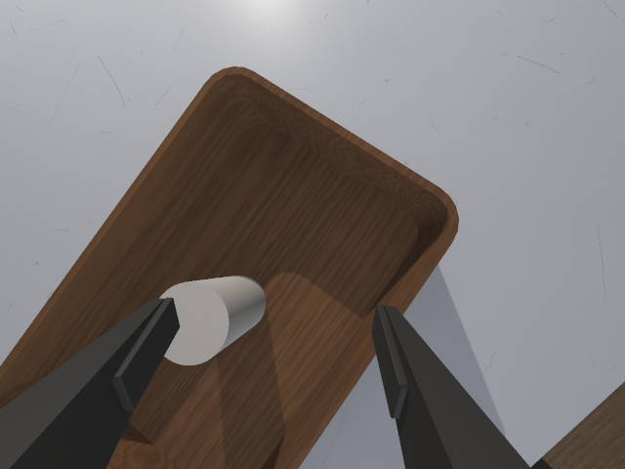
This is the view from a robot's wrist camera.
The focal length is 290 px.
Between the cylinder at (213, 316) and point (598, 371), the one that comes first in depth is the cylinder at (213, 316).
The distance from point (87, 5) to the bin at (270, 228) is 0.223 m.
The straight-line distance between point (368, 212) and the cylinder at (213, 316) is 0.108 m.
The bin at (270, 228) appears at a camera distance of 0.186 m.
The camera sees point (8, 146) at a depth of 0.213 m.
